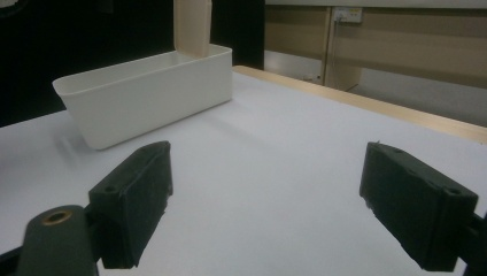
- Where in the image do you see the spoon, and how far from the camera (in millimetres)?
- I can't answer that: there isn't a spoon in the photo.
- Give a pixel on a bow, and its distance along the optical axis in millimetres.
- I don't see a bow.
- Give the pixel coordinates of the bin.
- (144, 96)
